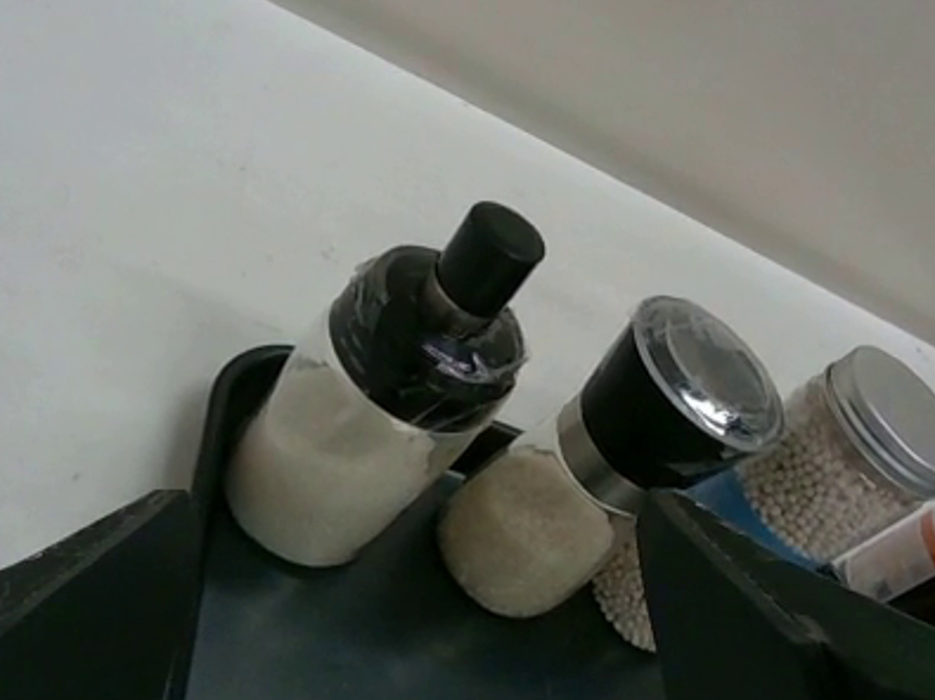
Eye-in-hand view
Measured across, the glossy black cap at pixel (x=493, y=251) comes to 30 millimeters.
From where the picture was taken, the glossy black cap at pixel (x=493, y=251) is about 252 millimeters away.
